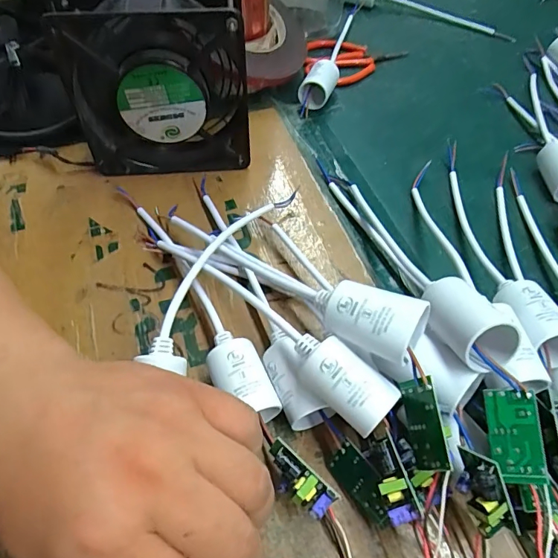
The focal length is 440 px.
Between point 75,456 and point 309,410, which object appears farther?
point 309,410

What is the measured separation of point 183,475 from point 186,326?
12.8 centimetres

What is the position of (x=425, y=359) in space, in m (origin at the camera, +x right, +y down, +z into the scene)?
(0.069, 0.038, 0.208)

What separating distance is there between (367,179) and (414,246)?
74mm

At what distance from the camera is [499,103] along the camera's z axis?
1.409ft

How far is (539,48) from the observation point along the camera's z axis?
463mm

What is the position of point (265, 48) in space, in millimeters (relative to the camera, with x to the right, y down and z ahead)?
(-13, -211, 403)

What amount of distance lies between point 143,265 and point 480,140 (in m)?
0.313

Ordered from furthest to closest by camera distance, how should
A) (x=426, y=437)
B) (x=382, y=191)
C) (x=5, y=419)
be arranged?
(x=382, y=191) > (x=426, y=437) > (x=5, y=419)

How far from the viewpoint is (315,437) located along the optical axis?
9.35 inches

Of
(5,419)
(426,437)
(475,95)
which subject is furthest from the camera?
(475,95)

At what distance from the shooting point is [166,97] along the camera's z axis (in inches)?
11.94

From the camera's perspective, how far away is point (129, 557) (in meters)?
0.140

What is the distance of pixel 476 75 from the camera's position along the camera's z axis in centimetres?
46.7

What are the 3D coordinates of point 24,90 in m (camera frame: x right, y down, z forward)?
(-0.211, -0.157, 0.367)

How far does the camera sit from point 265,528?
0.695ft

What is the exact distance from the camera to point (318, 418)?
239 mm

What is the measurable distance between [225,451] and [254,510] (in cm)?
2.6

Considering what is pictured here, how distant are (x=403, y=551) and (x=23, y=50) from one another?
0.450 metres

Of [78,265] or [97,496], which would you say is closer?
[97,496]

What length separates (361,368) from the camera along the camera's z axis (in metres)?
0.204

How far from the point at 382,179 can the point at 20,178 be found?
11.38 inches
